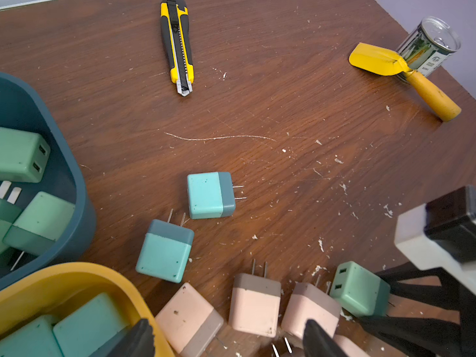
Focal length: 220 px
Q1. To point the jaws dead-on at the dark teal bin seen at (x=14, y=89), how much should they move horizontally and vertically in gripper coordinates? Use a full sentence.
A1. It's 17.0 centimeters to the left and 8.2 centimeters up in the gripper's frame.

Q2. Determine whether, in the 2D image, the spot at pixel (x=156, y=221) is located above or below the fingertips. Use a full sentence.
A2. The spot at pixel (x=156, y=221) appears above the fingertips in the 2D image.

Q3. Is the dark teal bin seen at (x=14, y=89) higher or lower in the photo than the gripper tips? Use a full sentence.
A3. In the photo, the dark teal bin seen at (x=14, y=89) appears higher than the gripper tips.

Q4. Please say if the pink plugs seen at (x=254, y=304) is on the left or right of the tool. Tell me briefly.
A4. My answer: right.

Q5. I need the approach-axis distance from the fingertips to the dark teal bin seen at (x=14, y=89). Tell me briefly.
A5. Looks like 13.4 centimeters.

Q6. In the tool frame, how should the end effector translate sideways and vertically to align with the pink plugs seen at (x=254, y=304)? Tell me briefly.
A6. Go 2.6 centimeters to the right and 7.4 centimeters down.

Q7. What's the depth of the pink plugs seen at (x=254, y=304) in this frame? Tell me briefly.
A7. It's about 18.9 centimeters away.

